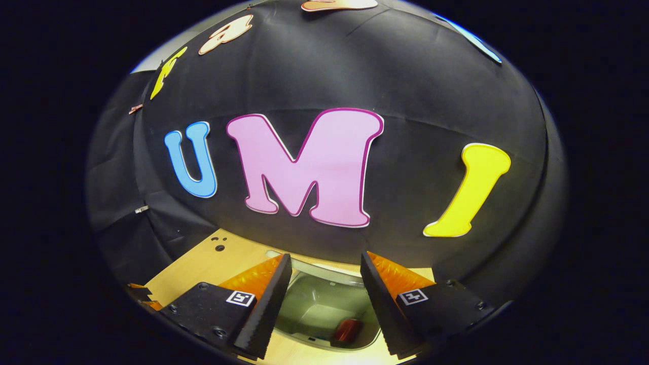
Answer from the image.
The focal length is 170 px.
Answer this for the image: the spot at [194, 164] closer to the camera than the spot at [347, 175]?
no
Find the real distance, not the image one, between the spot at [305, 132] and the spot at [245, 85]. (in meters) A rough figure will do. Tell me briefly.
The spot at [305, 132] and the spot at [245, 85] are 0.20 meters apart.
The spot at [245, 85] is how far from the camera? (in meters) A rough figure will do. Tell me briefly.
The z-distance from the camera to the spot at [245, 85] is 0.27 meters.
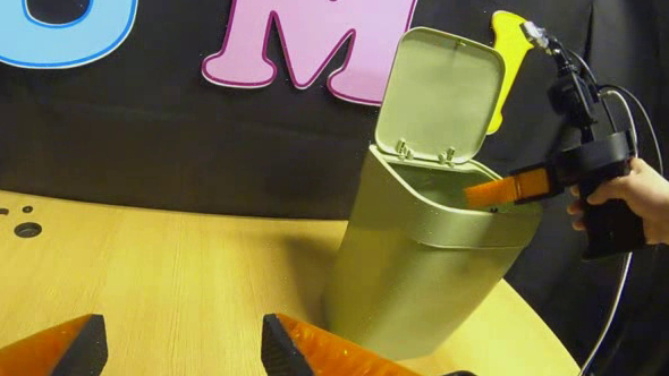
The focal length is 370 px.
Answer this for the image: the spot at [482, 157] closer to the camera than the spot at [325, 145]?
no
Find the real distance, not the image one, between the spot at [325, 145] and the spot at [72, 14]. (in meters) A rough figure will do. Tell me briefly.
The spot at [325, 145] and the spot at [72, 14] are 0.47 meters apart.
The spot at [229, 40] is how far from the camera? (in meters) A rough figure will do. Tell me briefly.
The z-distance from the camera to the spot at [229, 40] is 0.46 meters.
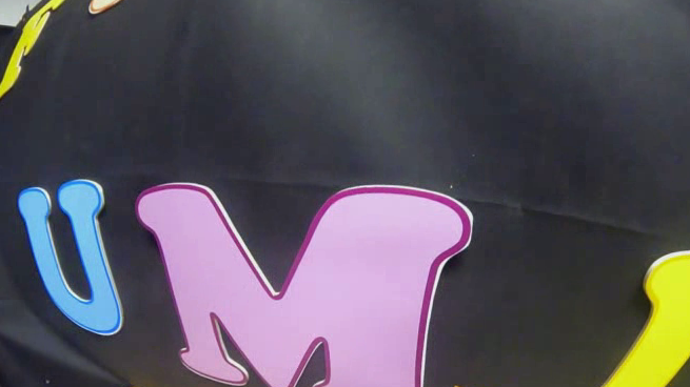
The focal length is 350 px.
Answer this for the image: the spot at [484, 276] closer to the camera than the spot at [194, 334]?
yes
Find the real distance, not the image one, between the spot at [398, 31] and the spot at [484, 276]. (in meters) A rough figure will do. Tell me briefly.
The spot at [398, 31] and the spot at [484, 276] are 0.23 meters apart.
The spot at [195, 316] is how far from the camera? (in meters) A rough figure will do. Tell me briefly.
The z-distance from the camera to the spot at [195, 316] is 0.35 meters.
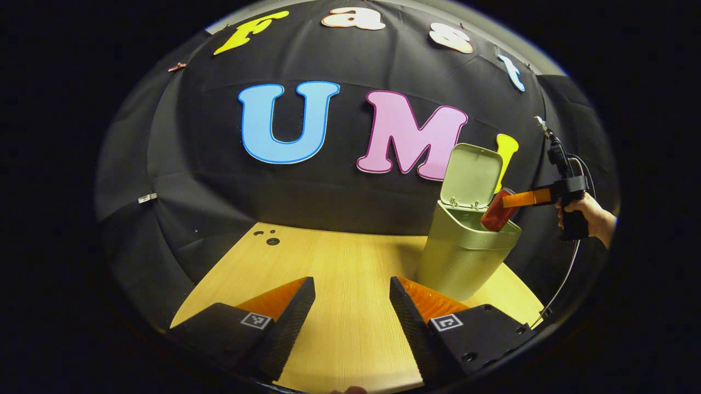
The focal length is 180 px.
Answer this for the image: the spot at [432, 128] closer to the camera than the spot at [413, 257]?
yes
Find the real distance, not the image one, between the spot at [317, 307] and the spot at [413, 257]. (in meters) A rough figure will do. Tell me briefly.
The spot at [317, 307] and the spot at [413, 257] are 0.38 meters apart.
The spot at [234, 230] is how far from the camera? (in meters) A rough figure will do. Tell me briefly.
The z-distance from the camera to the spot at [234, 230] is 0.63 meters.
